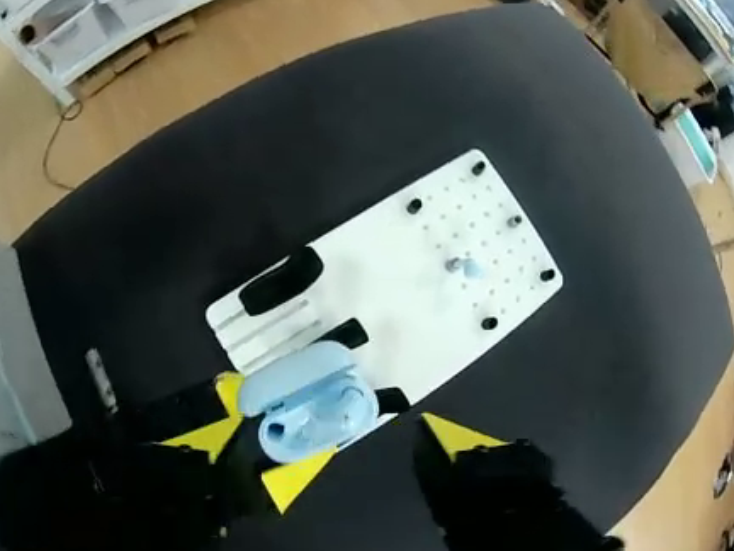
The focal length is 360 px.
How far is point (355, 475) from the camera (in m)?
0.279
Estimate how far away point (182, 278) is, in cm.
29.1
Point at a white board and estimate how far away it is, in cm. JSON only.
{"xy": [388, 278], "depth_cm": 29.5}
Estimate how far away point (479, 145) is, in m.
0.325
